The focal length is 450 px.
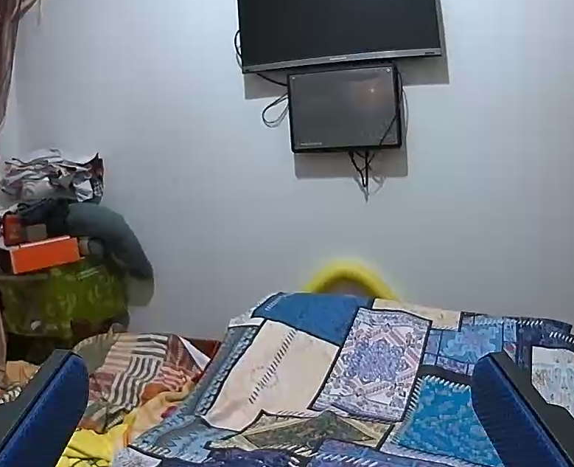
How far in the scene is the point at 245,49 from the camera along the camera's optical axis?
159.8 cm

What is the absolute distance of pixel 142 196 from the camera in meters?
1.923

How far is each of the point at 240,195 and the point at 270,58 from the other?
54.3cm

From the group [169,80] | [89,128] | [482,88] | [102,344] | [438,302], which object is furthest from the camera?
[89,128]

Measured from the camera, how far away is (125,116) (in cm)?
188.1

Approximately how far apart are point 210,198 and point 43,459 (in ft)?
5.797

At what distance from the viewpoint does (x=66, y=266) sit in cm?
164.4

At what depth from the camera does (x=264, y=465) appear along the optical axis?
522mm

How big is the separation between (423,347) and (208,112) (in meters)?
1.277

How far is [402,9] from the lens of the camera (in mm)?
1405

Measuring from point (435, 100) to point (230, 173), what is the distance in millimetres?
834

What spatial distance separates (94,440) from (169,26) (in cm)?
164.6

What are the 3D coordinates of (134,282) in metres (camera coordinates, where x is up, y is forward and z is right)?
(-0.225, 2.012, -0.701)

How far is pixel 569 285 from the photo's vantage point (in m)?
1.458

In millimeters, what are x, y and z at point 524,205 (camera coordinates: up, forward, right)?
(98, 1467, 846)

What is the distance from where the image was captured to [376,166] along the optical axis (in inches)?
63.33

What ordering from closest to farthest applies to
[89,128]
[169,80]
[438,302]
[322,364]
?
1. [322,364]
2. [438,302]
3. [169,80]
4. [89,128]

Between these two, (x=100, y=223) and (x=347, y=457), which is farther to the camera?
(x=100, y=223)

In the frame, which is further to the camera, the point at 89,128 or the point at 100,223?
the point at 89,128

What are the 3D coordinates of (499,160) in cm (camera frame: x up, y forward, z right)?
(25.4, 146.5, 75.0)

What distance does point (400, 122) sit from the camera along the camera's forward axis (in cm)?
148.6

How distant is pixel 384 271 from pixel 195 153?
0.881 meters

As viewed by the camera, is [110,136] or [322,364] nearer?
[322,364]
